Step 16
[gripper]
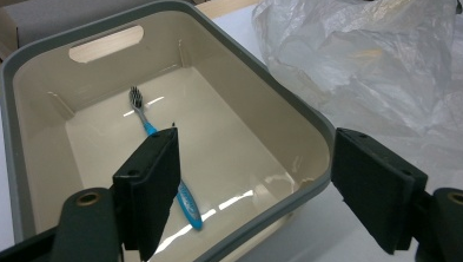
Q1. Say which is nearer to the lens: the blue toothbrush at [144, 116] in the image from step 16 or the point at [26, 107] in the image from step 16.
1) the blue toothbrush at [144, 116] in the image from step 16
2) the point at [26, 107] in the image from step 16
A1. 2

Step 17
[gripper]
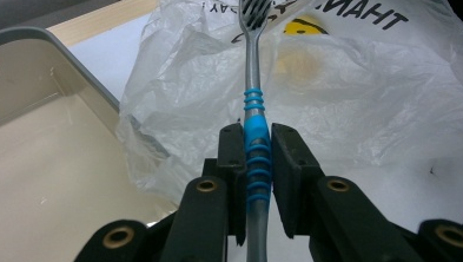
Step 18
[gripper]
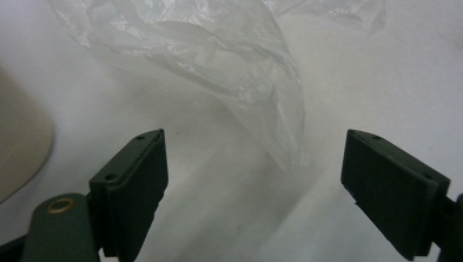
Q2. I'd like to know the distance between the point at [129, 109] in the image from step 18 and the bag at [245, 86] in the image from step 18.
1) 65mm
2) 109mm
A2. 1

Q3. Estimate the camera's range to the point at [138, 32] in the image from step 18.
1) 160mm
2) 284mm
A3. 1

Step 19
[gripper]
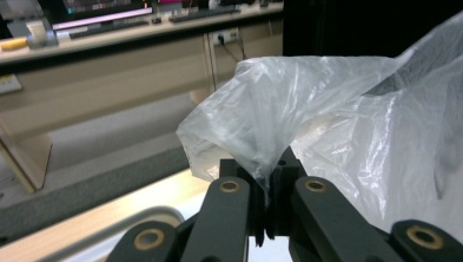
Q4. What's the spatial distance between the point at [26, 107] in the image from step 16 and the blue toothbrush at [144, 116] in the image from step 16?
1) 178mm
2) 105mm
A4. 2

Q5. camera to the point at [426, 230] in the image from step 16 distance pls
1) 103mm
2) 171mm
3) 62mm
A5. 3

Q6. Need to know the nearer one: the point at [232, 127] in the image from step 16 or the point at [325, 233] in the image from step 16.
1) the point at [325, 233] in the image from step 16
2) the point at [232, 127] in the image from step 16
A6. 1

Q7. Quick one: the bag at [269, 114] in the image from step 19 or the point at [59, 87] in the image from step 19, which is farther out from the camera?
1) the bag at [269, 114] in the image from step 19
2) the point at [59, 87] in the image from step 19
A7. 2

